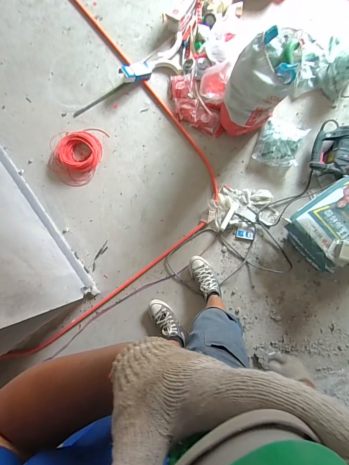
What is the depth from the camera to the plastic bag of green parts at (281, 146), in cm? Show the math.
Opposite edges: (288, 122), (272, 166)
True size across the view ≈ 25.2 cm
Apparent size = √((288 − 272)² + (166 − 122)²) = 47 px
Focal length ≈ 270 px
Depth = focal length × true size / apparent size = 270 × 25.2 / 47 = 144.8 cm
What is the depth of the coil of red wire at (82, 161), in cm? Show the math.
Opposite edges: (94, 128), (66, 184)
True size across the view ≈ 34.6 cm
Apparent size = √((94 − 66)² + (184 − 128)²) = 63 px
Depth = focal length × true size / apparent size = 270 × 34.6 / 63 = 148.3 cm
